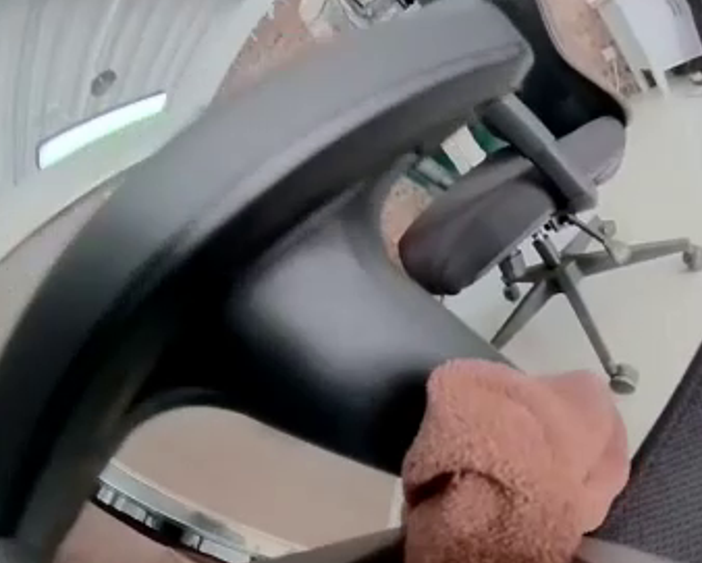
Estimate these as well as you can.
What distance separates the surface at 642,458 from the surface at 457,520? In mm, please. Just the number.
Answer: 118
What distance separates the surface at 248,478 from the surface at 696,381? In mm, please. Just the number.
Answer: 574
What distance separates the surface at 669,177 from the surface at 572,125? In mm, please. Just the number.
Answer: 740
